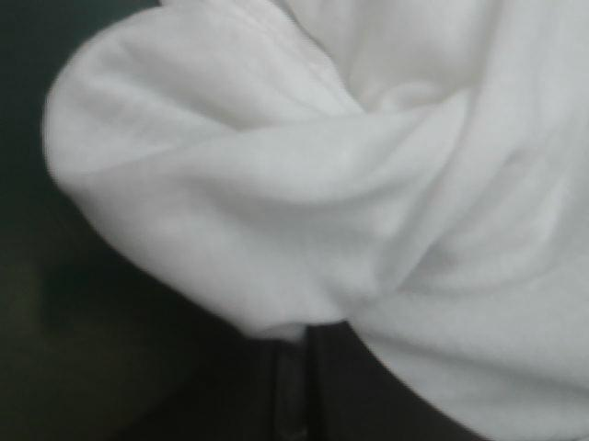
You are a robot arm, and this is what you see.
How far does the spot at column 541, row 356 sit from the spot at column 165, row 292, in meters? 0.099
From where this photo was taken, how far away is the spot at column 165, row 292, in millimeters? 113
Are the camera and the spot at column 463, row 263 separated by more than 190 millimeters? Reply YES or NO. NO
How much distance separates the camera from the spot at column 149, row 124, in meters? 0.103
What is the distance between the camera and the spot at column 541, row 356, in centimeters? 12.2
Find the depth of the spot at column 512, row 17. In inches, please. 4.4
